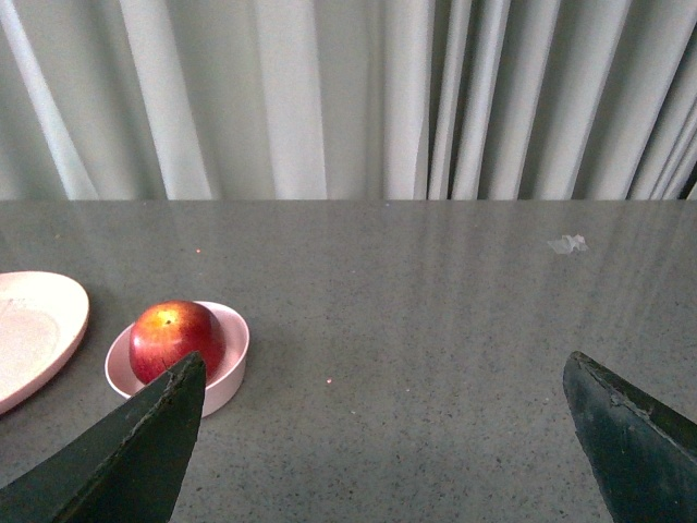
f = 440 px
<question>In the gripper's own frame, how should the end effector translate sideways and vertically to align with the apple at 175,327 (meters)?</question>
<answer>0.148m to the left, then 0.147m down</answer>
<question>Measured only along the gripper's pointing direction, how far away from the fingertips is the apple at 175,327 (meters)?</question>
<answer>0.201m</answer>
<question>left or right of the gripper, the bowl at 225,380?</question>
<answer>left</answer>
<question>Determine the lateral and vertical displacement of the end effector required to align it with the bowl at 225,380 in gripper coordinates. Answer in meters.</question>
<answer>0.111m to the left, then 0.192m down</answer>
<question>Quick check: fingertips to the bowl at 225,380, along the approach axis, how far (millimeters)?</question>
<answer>188mm</answer>
